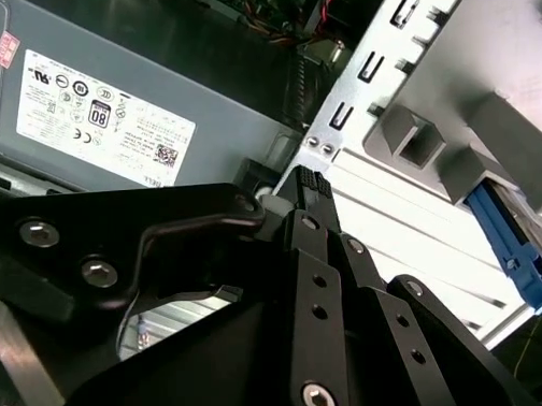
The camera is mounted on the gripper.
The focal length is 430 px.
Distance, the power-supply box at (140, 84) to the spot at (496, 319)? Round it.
Roughly 45 cm in a straight line.
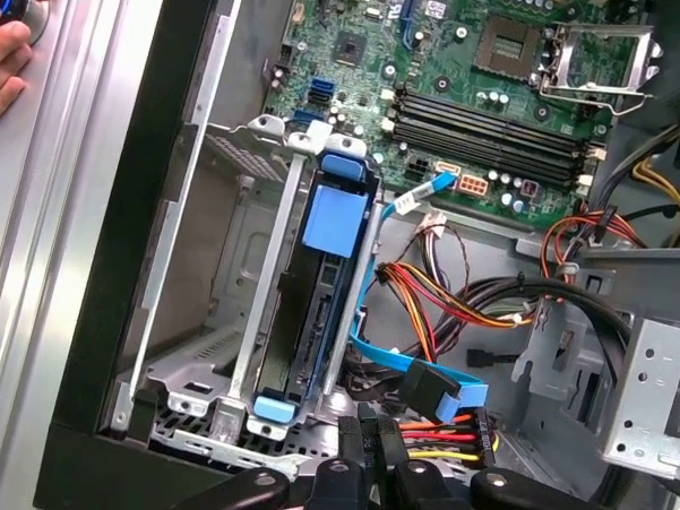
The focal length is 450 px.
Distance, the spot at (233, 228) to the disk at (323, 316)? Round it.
Roughly 18 cm in a straight line.
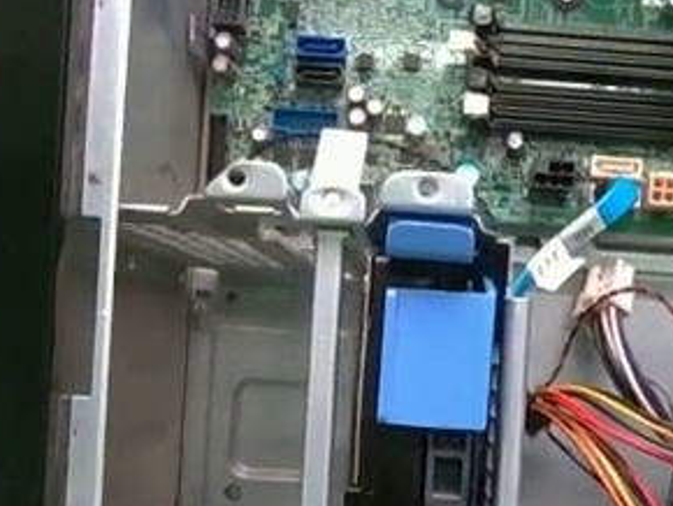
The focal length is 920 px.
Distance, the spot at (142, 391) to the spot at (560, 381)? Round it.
Roughly 14 cm in a straight line.
